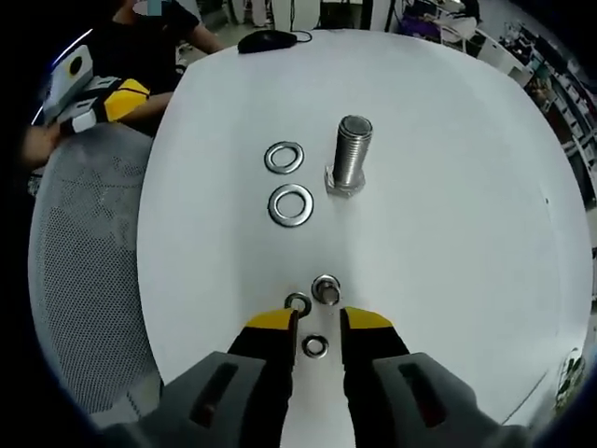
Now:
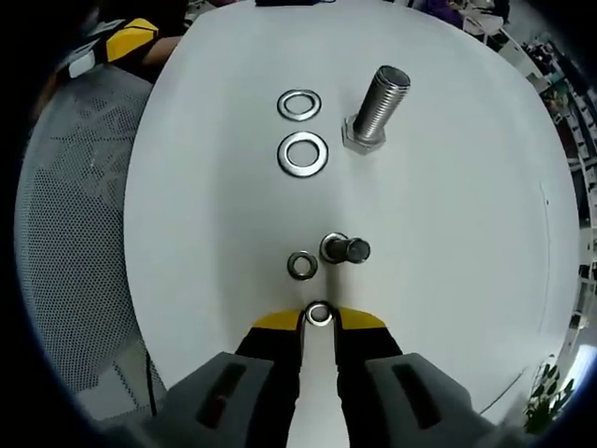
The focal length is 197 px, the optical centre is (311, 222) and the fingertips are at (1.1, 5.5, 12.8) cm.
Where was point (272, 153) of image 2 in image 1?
[263, 207]
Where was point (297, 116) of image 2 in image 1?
[283, 169]
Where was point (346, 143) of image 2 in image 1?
[329, 190]
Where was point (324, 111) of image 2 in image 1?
[307, 161]
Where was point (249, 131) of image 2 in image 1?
[242, 187]
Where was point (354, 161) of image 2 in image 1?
[338, 207]
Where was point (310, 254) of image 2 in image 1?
[304, 295]
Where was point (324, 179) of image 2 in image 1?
[312, 227]
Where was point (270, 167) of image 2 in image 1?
[263, 220]
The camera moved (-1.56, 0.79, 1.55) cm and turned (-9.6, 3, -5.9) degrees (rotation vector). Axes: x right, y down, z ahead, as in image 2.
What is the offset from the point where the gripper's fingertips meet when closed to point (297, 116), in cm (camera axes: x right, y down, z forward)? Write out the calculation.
In image 1: (283, 169)
Lens distortion: too large to triangulate
Estimated depth: about 13.9 cm
Right of the camera: about -1.1 cm
Down from the camera: about -8.3 cm
Offset = (right, down, depth) - fingertips = (-1.1, -8.3, 13.9) - (1.1, 5.5, 12.8) = (-2.2, -13.8, 1.1) cm
Would closing now pinch that exact spot? no
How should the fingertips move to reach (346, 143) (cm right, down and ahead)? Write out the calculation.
In image 1: (329, 190)
Lens distortion: too large to triangulate
Estimated depth: about 13.5 cm
Right of the camera: about 2.6 cm
Down from the camera: about -5.8 cm
Offset = (right, down, depth) - fingertips = (2.6, -5.8, 13.5) - (1.1, 5.5, 12.8) = (1.5, -11.3, 0.7) cm
Would closing now pinch that exact spot? no
